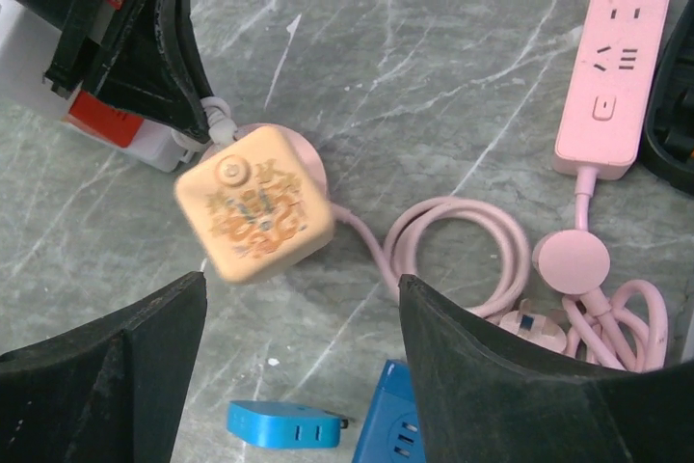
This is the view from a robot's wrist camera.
Suppose two grippers wait at opposite side edges of the image. Which one, left or right, has the shorter reach to the pink power strip @ 609,87? Right
Rotate the picture 90 degrees clockwise: which edge, bottom or top, is the pink power strip @ 609,87 now closer to? Bottom
Counting pixel rows from the top of the image, which of the cube @ 253,203 or the pink power strip @ 609,87 has the higher row index? The cube
